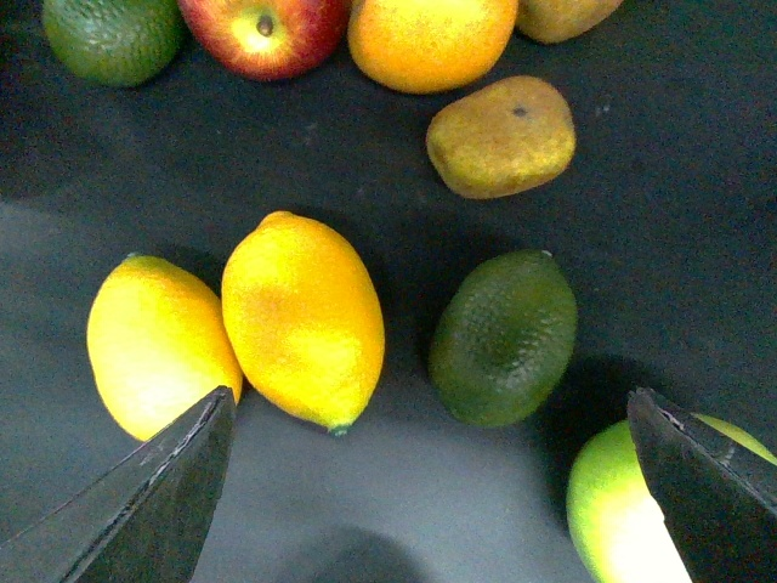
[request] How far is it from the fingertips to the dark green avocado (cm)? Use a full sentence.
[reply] From the end effector fingertips to the dark green avocado it is 9.8 cm.
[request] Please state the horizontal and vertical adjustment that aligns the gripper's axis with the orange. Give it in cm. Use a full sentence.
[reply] Aligning the claw with the orange in the gripper's frame takes 1.2 cm to the right and 6.3 cm up.
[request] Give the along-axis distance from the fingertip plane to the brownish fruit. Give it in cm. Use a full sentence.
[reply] The brownish fruit lies ahead of the gripper tips, along the gripper axis, by 15.2 cm.
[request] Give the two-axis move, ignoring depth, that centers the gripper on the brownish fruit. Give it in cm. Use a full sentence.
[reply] To point right at the brownish fruit, I need to shift 4.3 cm to the right and 2.3 cm up.
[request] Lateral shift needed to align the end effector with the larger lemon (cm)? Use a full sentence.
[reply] To line the gripper up with the larger lemon, it needs to move 4.2 cm to the left.
